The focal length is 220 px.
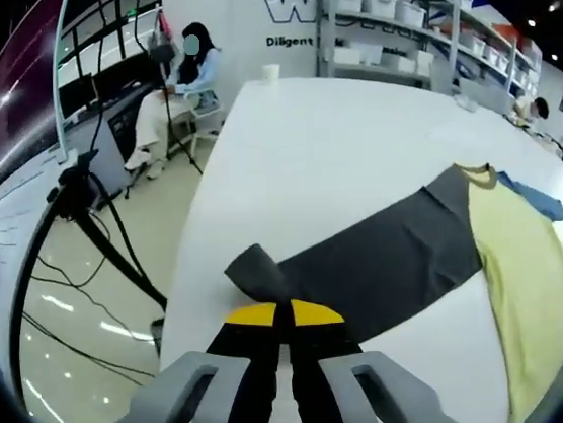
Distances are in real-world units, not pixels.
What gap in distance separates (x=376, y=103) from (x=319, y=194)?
482 mm

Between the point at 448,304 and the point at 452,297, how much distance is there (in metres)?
0.01

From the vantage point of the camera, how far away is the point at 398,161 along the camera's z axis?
330 millimetres

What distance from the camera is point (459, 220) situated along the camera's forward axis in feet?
0.73

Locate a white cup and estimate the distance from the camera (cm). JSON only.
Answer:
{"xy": [271, 74], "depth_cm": 67.1}

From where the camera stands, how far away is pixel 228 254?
22.4cm

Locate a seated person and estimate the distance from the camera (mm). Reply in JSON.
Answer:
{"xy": [188, 74], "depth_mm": 1404}

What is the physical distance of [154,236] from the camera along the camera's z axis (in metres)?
1.24

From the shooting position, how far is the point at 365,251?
0.21 metres

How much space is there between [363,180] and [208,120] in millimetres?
2054

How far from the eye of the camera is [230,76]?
80.31 inches

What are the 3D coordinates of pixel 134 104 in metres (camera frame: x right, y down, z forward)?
(-1.318, -0.922, 1.401)

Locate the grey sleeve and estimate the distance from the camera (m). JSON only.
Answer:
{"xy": [387, 256], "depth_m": 0.207}

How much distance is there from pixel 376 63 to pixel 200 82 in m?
1.82

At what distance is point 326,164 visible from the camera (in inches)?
12.89

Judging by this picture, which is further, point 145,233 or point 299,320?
point 145,233

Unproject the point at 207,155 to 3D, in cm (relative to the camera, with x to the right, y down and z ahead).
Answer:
(-68.3, -50.3, 184.0)

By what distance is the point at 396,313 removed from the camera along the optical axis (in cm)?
16.3

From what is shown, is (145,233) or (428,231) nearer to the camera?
(428,231)
